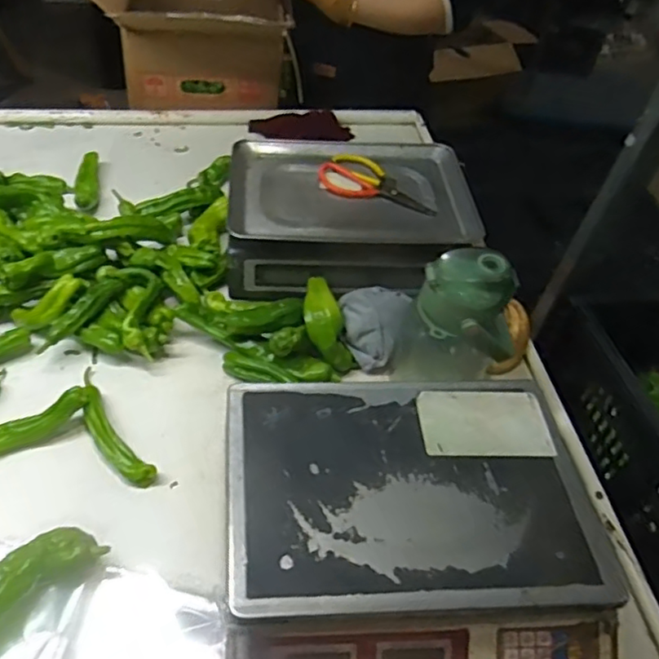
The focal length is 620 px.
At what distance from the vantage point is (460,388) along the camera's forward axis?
663mm

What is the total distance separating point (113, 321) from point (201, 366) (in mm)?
127

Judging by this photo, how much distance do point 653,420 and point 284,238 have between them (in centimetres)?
45.2

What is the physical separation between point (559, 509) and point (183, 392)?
43.0 centimetres

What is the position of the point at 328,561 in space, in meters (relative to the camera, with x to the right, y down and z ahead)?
(-0.002, 0.195, 0.530)

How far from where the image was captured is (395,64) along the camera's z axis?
1.222m

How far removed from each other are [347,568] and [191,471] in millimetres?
230

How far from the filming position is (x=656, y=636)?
61.9 cm

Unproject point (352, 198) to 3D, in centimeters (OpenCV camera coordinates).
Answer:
(3.2, -18.7, 88.0)

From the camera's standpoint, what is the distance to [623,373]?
0.698 metres

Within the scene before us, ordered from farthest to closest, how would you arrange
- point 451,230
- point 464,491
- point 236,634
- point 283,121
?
point 283,121
point 451,230
point 464,491
point 236,634

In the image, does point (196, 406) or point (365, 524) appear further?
point (196, 406)

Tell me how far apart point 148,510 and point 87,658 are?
0.148m

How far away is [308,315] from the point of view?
766 mm

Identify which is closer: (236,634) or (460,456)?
(236,634)

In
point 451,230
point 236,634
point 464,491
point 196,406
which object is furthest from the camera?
point 451,230

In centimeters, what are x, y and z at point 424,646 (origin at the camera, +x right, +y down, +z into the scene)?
(7.7, 26.3, 53.2)

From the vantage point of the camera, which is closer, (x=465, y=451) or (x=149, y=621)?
(x=149, y=621)

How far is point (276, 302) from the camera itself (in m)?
0.788

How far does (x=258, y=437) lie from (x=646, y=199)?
832mm

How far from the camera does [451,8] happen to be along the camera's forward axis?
1.037 m

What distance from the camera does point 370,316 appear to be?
76.8cm

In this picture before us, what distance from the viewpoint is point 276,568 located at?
520 millimetres
